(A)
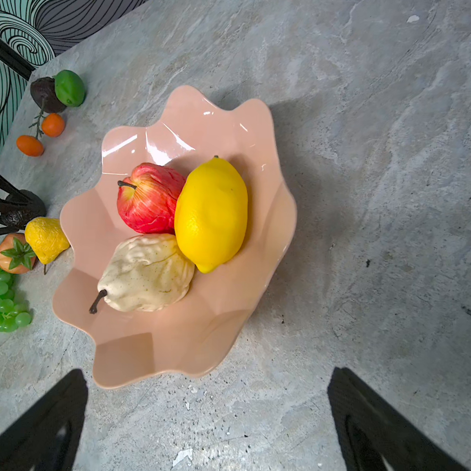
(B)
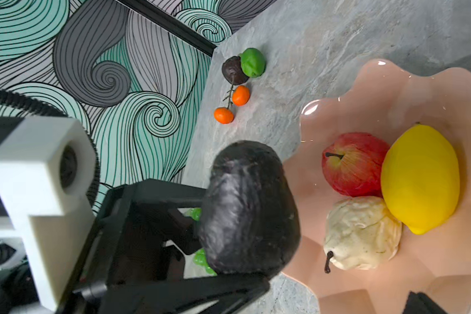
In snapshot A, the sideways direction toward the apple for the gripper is left.
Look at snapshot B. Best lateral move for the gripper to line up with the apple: right.
